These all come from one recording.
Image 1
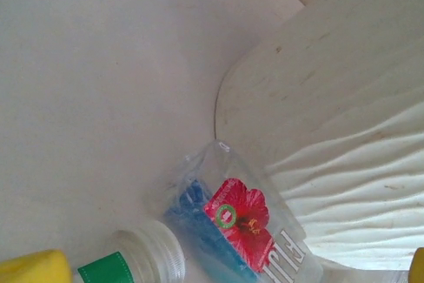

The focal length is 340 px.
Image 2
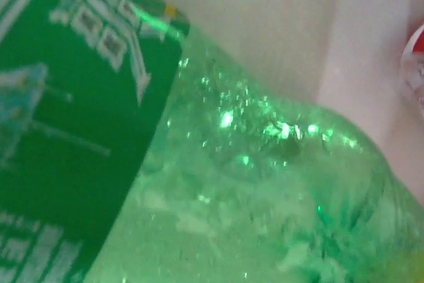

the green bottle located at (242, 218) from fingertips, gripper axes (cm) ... right: 0; up: 2; back: 1
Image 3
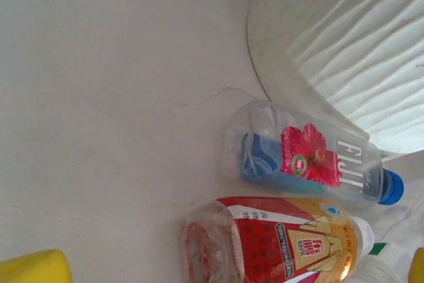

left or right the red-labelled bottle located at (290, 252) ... right
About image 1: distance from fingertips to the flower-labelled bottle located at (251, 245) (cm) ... 10
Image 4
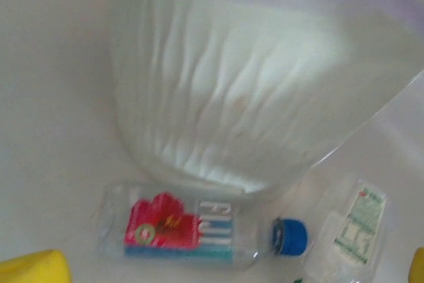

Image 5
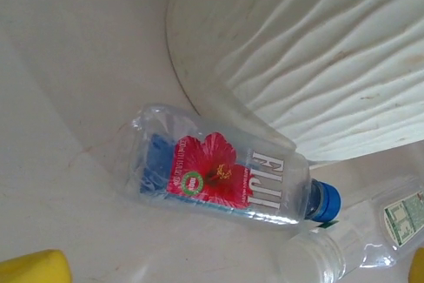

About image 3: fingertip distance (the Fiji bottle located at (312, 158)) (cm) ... 14
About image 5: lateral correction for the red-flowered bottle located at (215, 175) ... left
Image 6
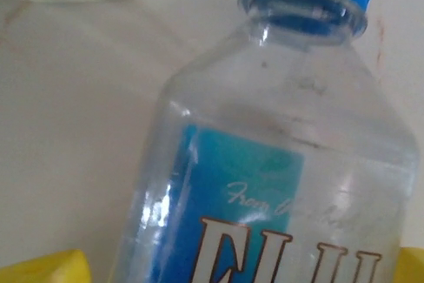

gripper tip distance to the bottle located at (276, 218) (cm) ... 3
